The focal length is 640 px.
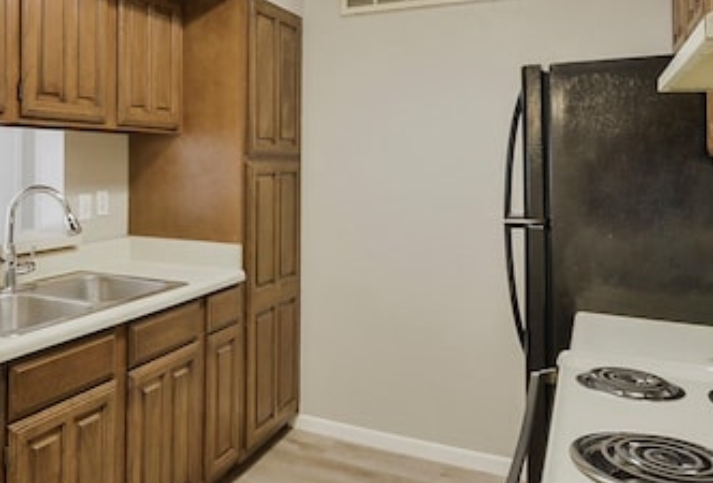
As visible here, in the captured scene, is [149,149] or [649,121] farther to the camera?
[149,149]

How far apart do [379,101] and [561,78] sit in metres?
1.13

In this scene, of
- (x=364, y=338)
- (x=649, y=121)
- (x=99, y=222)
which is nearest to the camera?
(x=649, y=121)

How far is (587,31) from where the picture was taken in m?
2.84

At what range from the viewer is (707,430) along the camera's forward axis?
1.39 metres

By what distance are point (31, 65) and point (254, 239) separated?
1.27 metres

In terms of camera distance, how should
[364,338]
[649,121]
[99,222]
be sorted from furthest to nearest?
1. [364,338]
2. [99,222]
3. [649,121]

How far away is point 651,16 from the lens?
2.77m

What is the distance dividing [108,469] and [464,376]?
1690mm

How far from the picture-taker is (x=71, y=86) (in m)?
2.14

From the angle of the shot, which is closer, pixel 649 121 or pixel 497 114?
pixel 649 121

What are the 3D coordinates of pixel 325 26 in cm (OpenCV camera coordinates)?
(-17, -112, 322)

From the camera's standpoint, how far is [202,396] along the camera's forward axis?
8.53 feet

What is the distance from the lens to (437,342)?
3.20m

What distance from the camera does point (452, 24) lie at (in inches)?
119

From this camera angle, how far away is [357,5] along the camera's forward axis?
314cm

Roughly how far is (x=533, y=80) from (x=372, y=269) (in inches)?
52.3

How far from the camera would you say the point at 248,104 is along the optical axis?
9.04 ft

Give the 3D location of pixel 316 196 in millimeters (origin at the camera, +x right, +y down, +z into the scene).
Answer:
(-219, -243, 3346)

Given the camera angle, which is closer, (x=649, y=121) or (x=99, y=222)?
(x=649, y=121)

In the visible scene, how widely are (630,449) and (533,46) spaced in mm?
2094

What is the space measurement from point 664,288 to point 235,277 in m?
1.56

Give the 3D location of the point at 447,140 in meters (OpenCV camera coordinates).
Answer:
(0.42, -0.49, 3.07)
